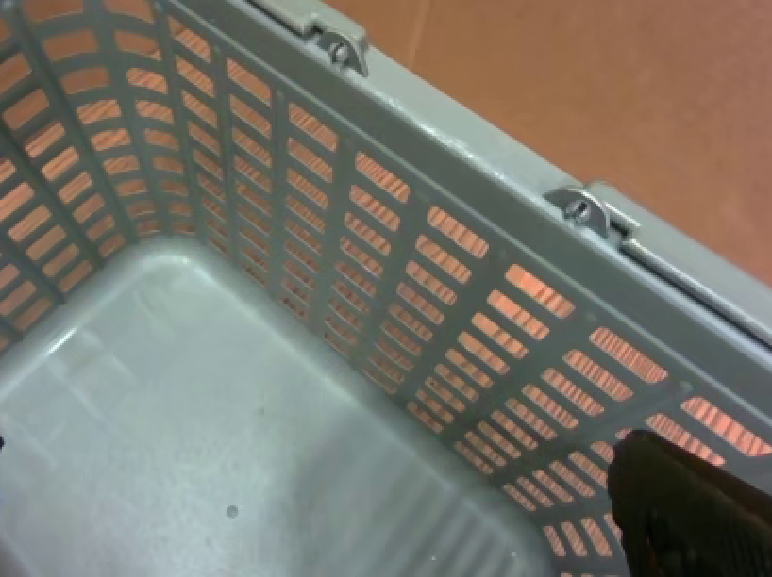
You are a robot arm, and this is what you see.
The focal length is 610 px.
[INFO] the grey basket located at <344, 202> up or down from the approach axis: down
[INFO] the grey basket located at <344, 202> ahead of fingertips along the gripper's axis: 18.7 centimeters
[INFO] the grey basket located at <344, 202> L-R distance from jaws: 1.0 centimeters right
